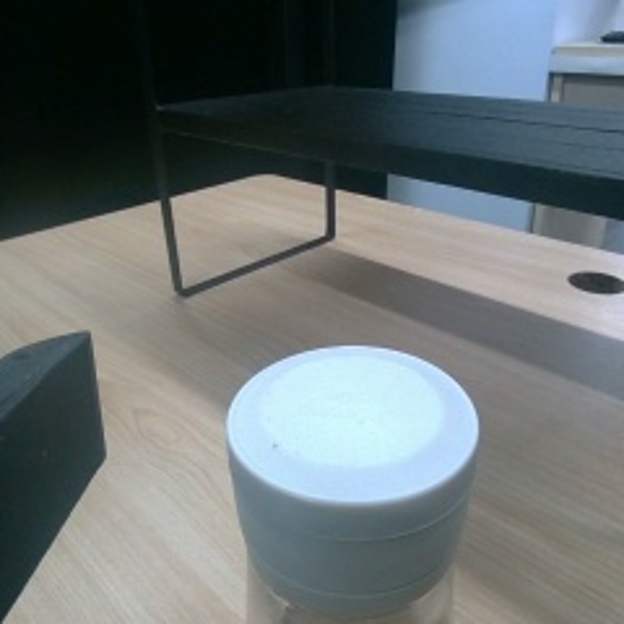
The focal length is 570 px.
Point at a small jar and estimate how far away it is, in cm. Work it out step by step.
Position in the image: (352, 422)
Edge pixels: (235, 484), (469, 484)
Apparent size = 469 − 235 = 234 px
Real size ≈ 4.8 cm
Distance = focal length × real size / apparent size = 570 × 4.8 / 234 = 11.7 cm
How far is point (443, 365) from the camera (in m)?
0.43
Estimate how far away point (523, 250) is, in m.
0.65
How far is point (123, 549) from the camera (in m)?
0.28
